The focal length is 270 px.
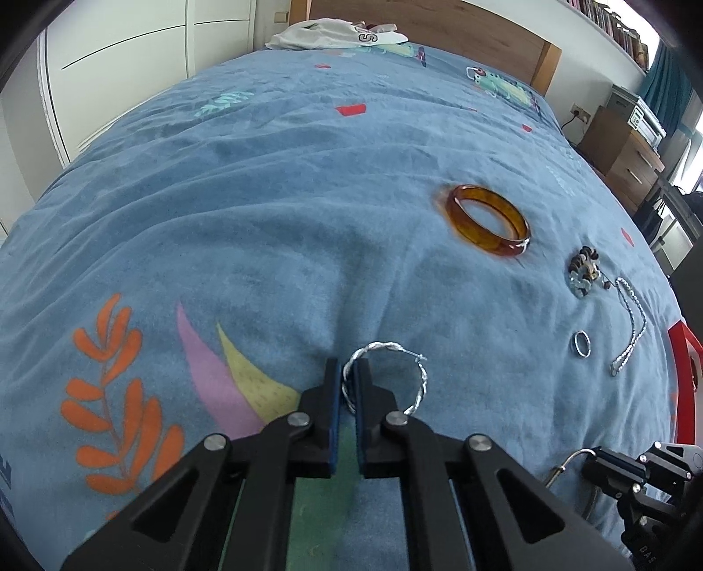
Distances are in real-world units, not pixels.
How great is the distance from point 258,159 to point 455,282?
17.0cm

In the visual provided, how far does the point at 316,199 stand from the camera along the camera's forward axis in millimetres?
164

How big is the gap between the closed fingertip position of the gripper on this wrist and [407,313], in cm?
4.0

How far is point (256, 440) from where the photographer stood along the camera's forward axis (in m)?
0.07

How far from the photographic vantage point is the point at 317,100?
0.28m

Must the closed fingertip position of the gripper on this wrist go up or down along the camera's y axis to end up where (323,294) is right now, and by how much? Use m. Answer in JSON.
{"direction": "up", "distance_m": 0.035}

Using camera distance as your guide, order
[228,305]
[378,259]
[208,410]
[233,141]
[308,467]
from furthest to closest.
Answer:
[233,141] → [378,259] → [228,305] → [208,410] → [308,467]

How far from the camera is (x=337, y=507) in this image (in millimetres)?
86

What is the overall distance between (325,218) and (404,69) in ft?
2.71

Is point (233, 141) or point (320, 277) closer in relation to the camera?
point (320, 277)

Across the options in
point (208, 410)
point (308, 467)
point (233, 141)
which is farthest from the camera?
point (233, 141)

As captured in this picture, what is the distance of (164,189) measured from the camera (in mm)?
156

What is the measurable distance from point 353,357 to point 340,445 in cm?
3.9

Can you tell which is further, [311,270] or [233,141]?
[233,141]

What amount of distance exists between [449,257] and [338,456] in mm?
125

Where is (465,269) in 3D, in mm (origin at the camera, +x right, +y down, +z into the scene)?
(71, -16, 152)

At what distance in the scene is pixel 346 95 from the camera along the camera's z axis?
306 mm

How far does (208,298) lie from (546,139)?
2.734 feet

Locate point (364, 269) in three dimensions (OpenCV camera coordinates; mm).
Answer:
(9, -14, 141)

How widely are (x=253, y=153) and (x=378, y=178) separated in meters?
0.10

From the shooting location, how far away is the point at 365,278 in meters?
0.14

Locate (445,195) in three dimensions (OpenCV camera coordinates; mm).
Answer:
(77, -79, 193)

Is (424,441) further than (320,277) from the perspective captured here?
No

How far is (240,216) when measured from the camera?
0.478 feet

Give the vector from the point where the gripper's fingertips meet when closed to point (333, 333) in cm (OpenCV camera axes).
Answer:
(-0.6, -1.7, -0.7)

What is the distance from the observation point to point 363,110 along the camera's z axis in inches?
10.57

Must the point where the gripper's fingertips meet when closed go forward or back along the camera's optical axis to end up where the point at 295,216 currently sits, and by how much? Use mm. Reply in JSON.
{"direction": "forward", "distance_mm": 19}
